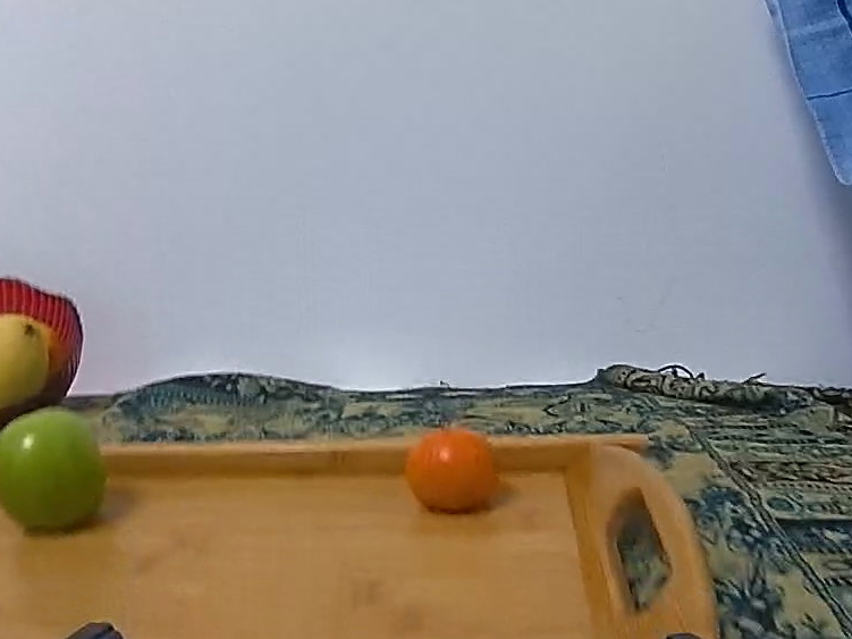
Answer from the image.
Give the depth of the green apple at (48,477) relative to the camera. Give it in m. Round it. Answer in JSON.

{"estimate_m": 0.37}

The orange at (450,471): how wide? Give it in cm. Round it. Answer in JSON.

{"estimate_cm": 4}

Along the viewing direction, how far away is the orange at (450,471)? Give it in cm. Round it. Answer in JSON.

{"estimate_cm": 37}

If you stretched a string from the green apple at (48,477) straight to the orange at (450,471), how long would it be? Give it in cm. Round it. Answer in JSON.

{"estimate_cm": 19}

